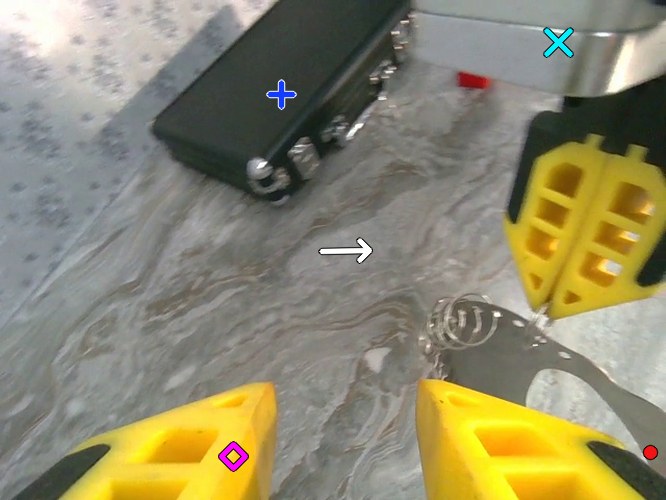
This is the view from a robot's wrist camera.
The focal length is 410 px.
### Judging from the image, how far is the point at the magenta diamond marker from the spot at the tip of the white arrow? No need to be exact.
around 32 centimetres

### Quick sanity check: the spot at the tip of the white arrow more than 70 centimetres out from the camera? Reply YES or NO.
NO

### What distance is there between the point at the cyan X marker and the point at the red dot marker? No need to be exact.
around 29 centimetres

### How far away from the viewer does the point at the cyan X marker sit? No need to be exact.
around 6 centimetres

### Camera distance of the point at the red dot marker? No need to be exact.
around 25 centimetres

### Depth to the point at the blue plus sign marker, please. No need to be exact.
around 43 centimetres

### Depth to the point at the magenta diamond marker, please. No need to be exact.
around 6 centimetres

